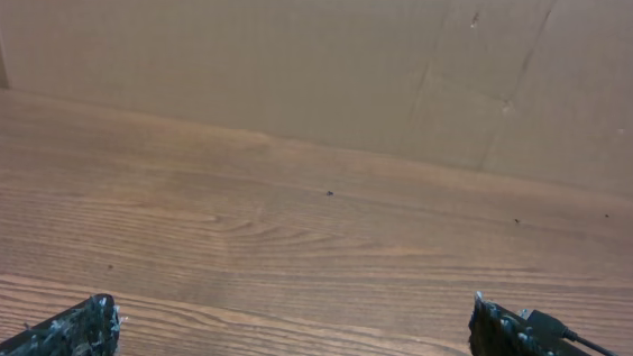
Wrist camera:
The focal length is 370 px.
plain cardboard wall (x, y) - 276,63
